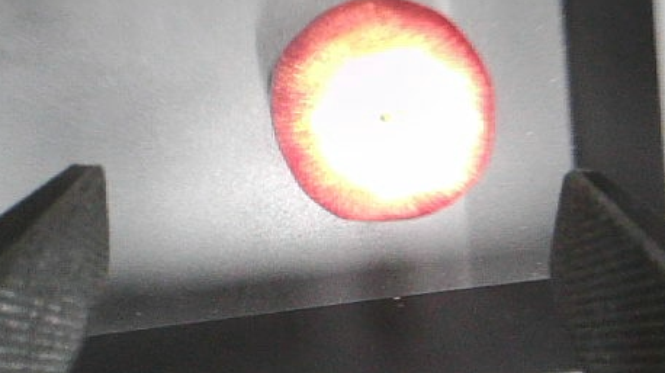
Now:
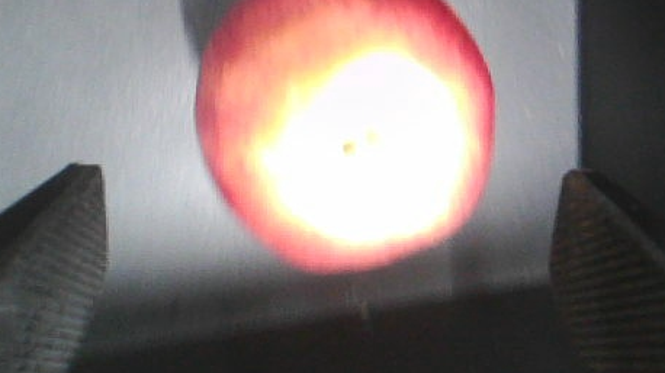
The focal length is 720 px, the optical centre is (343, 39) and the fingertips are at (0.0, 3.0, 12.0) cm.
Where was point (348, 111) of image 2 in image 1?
[383, 91]
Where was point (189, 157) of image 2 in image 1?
[259, 157]
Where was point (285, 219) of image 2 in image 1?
[336, 177]
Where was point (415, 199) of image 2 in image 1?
[435, 164]
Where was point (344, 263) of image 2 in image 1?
[380, 216]
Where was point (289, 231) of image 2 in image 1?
[339, 187]
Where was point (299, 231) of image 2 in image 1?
[346, 187]
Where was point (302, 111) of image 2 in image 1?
[347, 85]
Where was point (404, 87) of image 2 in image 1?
[425, 76]
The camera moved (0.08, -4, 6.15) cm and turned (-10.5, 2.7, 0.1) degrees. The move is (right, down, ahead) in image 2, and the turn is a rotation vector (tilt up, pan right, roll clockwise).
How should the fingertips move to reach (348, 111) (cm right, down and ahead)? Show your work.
In image 1: (383, 91)
Lens distortion: small
With the camera's turn undone = (383, 91) rotated by (10.5, -2.7, -0.1) degrees = (349, -41)
Parallax in y = -41 - 111 = -152 px
Pixels from centre = -41 - 39 = -80 px
Depth = (focal length * move down - pixels from centre * move ahead) / parallax = (720 * (-4) - (-80) * 6.15) / (-152) = (-2880 - (-492)) / (-152) = -2388 / (-152) = 15.7 cm
Right of the camera = (x - centre x) * depth / focal length = (348 - 343) * 15.7 / 720 = 0.1 cm
Down from the camera = (y - centre y) * depth / focal length = (111 - 39) * 15.7 / 720 = 1.6 cm
From the fingertips = (right, down, depth) - fingertips = (0.1, 1.6, 15.7) - (0.0, 3.0, 12.0) = (0.1, -1.4, 3.7) cm
Between the fingers? no
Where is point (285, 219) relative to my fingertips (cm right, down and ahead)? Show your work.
In image 1: (336, 177)
Lens distortion: small
With the camera's turn undone = (336, 177) rotated by (10.5, -2.7, -0.1) degrees = (302, 44)
Parallax in y = 44 - 219 = -175 px
Pixels from centre = 44 - 39 = 5 px
Depth = (focal length * move down - pixels from centre * move ahead) / parallax = (720 * (-4) - 5 * 6.15) / (-175) = (-2880 - 30.75) / (-175) = -2910.75 / (-175) = 16.6 cm
Right of the camera = (x - centre x) * depth / focal length = (285 - 343) * 16.6 / 720 = -1.3 cm
Down from the camera = (y - centre y) * depth / focal length = (219 - 39) * 16.6 / 720 = 4.2 cm
From the fingertips = (right, down, depth) - fingertips = (-1.3, 4.2, 16.6) - (0.0, 3.0, 12.0) = (-1.3, 1.2, 4.6) cm
Between the fingers? no
